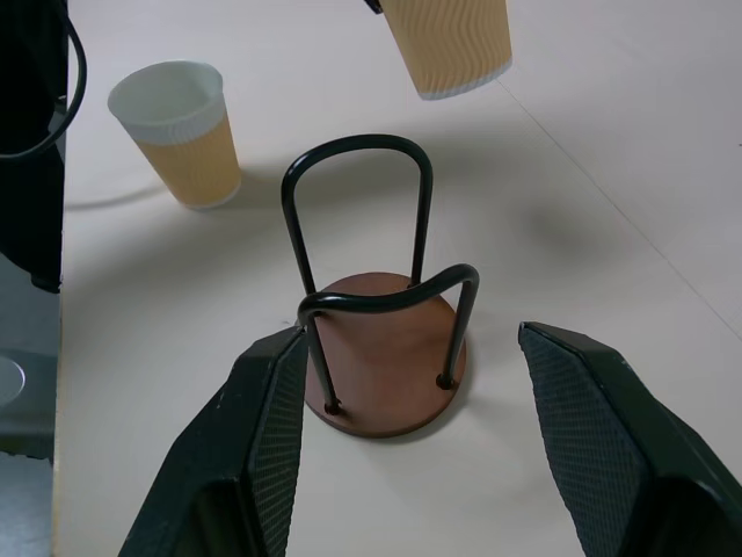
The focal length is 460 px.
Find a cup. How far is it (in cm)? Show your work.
Position in the image: (168, 105)
Edge pixels: (148, 159), (224, 102)
Apparent size = √((224 - 148)² + (159 - 102)²) = 95 px
Physical size ≈ 6.4 cm
Depth = focal length × physical size / apparent size = 460 × 6.4 / 95 = 31.0 cm
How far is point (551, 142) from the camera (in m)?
0.380
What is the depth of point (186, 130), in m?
0.290
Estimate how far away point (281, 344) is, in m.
0.086
